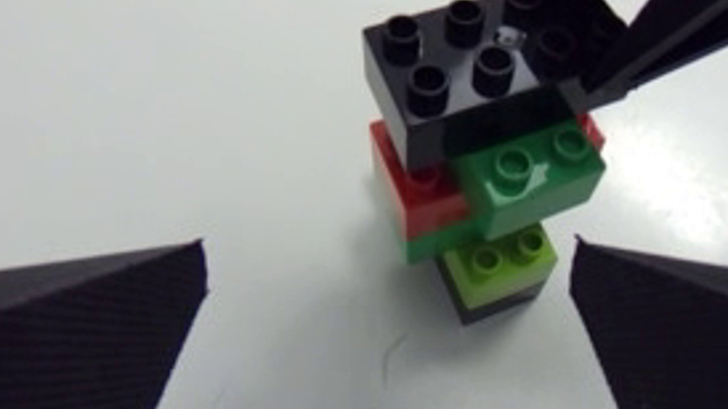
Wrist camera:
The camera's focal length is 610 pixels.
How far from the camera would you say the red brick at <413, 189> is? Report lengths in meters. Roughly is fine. 0.16 m.
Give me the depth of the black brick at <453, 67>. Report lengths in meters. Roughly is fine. 0.13 m.
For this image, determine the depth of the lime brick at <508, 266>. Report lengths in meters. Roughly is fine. 0.18 m.
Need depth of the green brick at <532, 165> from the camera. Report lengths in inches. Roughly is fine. 6 in.
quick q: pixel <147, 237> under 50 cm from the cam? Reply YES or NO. YES.
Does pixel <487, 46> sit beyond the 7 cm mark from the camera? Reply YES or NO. YES.
